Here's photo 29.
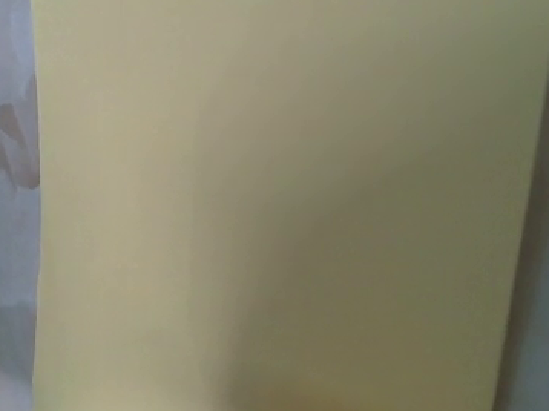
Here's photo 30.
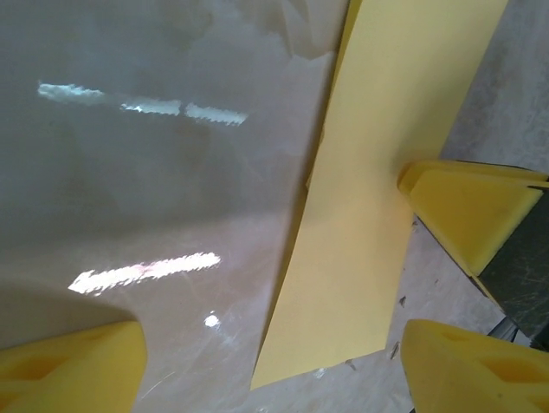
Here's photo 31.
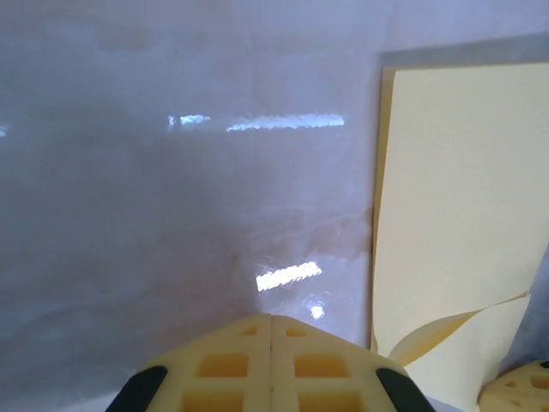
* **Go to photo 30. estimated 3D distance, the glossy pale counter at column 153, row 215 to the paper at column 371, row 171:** 9.2 centimeters
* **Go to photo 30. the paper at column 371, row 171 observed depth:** 14.1 centimeters
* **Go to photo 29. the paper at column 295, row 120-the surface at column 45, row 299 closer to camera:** the paper at column 295, row 120
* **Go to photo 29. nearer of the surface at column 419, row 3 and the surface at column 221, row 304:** the surface at column 419, row 3
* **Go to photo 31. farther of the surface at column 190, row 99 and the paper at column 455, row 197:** the paper at column 455, row 197
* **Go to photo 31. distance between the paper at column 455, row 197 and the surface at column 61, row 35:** 12.0 centimeters
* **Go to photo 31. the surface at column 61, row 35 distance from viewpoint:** 5.8 centimeters
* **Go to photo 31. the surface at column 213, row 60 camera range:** 7.0 centimeters
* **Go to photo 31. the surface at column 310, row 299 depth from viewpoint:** 10.3 centimeters
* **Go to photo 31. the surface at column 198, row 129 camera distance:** 7.3 centimeters
